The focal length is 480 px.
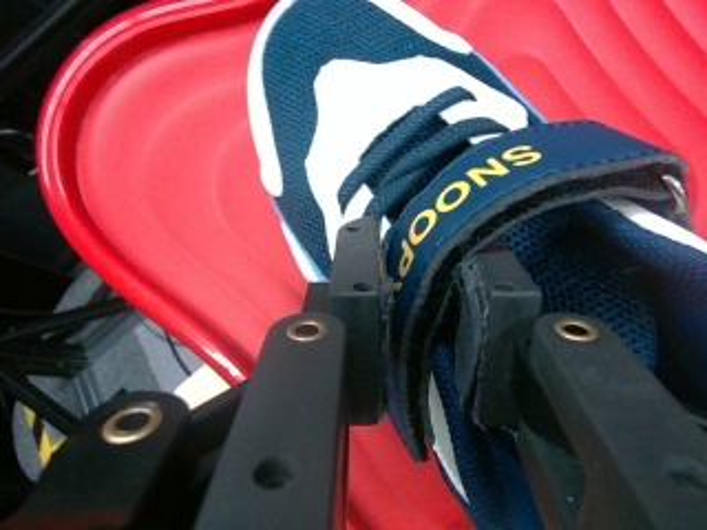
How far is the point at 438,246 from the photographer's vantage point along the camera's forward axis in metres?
0.093

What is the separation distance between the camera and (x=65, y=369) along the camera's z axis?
1.537 metres

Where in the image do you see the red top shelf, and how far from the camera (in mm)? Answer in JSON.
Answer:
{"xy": [153, 166], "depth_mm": 206}

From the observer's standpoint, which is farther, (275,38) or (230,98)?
(230,98)

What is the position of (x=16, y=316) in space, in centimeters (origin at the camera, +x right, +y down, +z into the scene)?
(-99.0, 15.3, 146.0)

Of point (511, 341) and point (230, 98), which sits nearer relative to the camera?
point (511, 341)

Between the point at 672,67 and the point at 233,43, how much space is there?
0.601 ft

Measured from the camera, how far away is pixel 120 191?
20.6cm

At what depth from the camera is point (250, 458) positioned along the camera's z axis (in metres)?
0.055

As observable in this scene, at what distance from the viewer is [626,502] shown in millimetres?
49

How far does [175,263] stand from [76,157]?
0.192ft

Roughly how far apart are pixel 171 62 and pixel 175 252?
7.9cm

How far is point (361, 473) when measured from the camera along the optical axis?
204 mm

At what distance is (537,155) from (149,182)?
16.7cm

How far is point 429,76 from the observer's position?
0.151 m

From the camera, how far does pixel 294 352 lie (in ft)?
0.242

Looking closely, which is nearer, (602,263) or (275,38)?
(602,263)

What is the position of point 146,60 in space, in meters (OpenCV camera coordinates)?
(-0.085, -0.084, 0.202)
